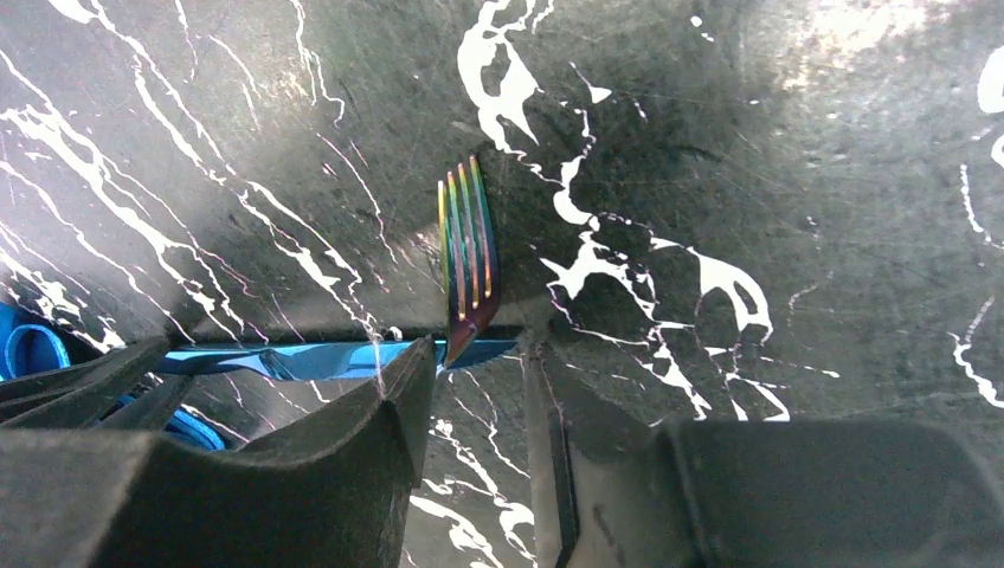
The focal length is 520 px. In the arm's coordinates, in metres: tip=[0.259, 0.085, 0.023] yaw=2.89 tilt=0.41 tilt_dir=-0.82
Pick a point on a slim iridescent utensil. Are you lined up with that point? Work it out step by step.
Slim iridescent utensil: at (471, 281)
Spot straight below the gripper: (479, 342)
Error right in the image ≈ -0.003 m
Error up in the image ≈ 0.022 m
Image right, in the arm's axes = (cos(yaw), sin(yaw)) = (cos(2.89), sin(2.89)) = (-0.969, 0.249)
Image up, in the arm's axes = (-sin(yaw), cos(yaw)) = (-0.249, -0.969)
Move = error right * image right + error up * image up = -0.003 * (-0.969, 0.249) + 0.022 * (-0.249, -0.969) = (-0.003, -0.022) m
Target = tip + move = (0.259, 0.085) + (-0.003, -0.022) = (0.256, 0.063) m
Distance to move = sqrt((-0.003)^2 + (-0.022)^2) = 0.022 m
Lined up (within 0.02 m)? 0.022 >= 0.02, so no
